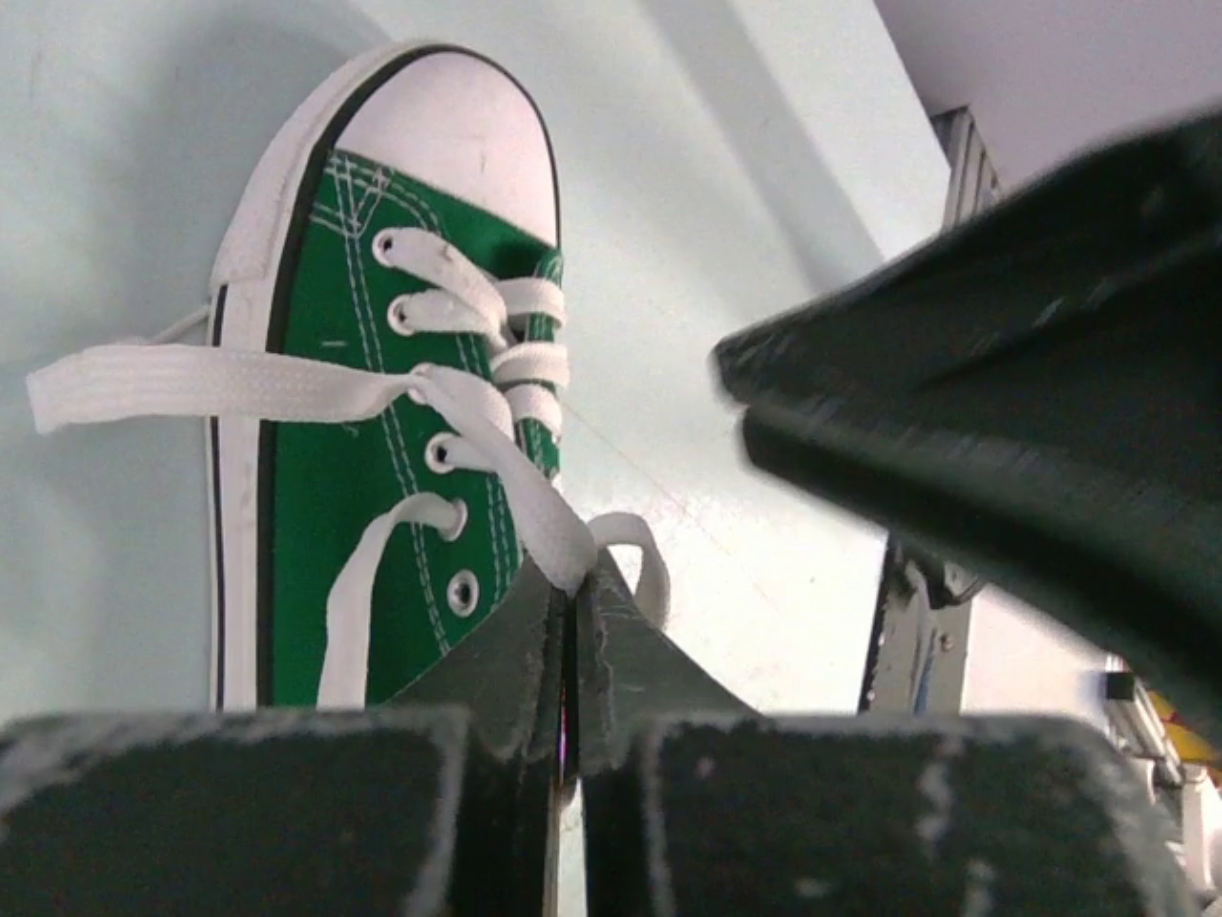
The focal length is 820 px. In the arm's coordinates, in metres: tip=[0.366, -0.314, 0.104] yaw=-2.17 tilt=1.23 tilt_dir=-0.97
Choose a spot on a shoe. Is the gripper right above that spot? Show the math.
Shoe: pixel (380, 281)
Spot straight below the gripper: (433, 568)
Offset right in the image ≈ -0.009 m
Offset up in the image ≈ 0.066 m
Image right, in the arm's axes = (cos(yaw), sin(yaw)) = (cos(-2.17), sin(-2.17)) = (-0.564, -0.826)
Image up, in the arm's axes = (-sin(yaw), cos(yaw)) = (0.826, -0.564)
Move = offset right × image right + offset up × image up = -0.009 × (-0.564, -0.826) + 0.066 × (0.826, -0.564) = (0.060, -0.030) m
New position = tip + move = (0.366, -0.314) + (0.060, -0.030) = (0.426, -0.344) m
Distance to move = √(0.060² + (-0.030)²) = 0.067 m
Lined up (within 0.02 m)? 0.067 ≥ 0.02, so no
